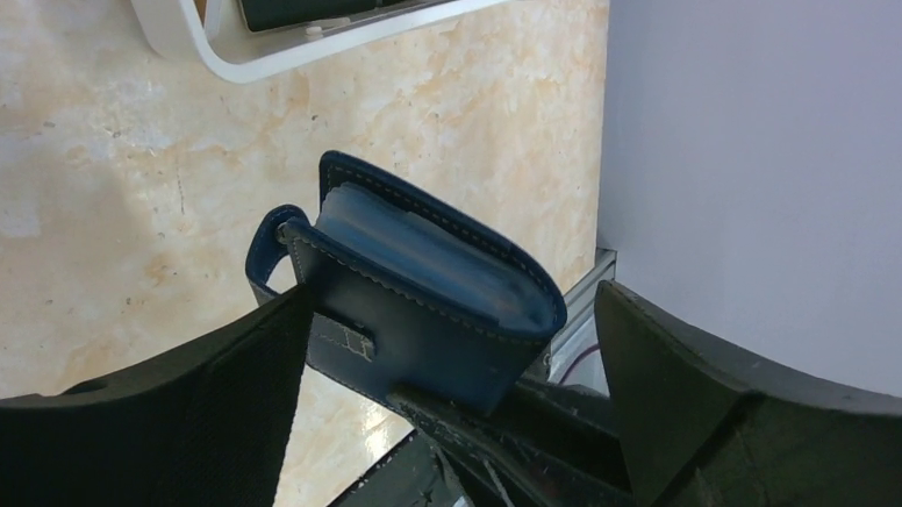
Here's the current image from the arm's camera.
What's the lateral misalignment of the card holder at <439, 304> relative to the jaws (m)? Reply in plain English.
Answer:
About 0.004 m left.
